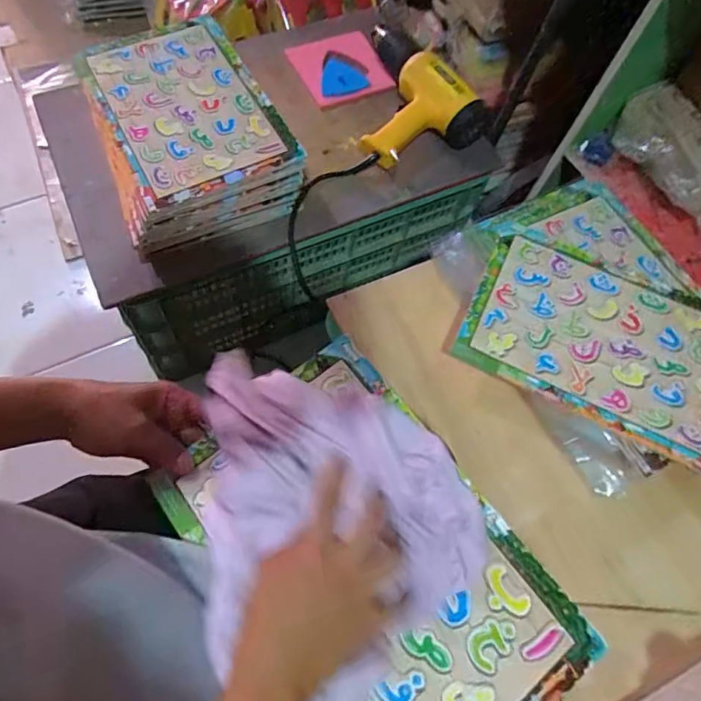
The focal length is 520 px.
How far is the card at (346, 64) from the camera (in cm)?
83.3
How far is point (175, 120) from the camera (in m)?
0.68
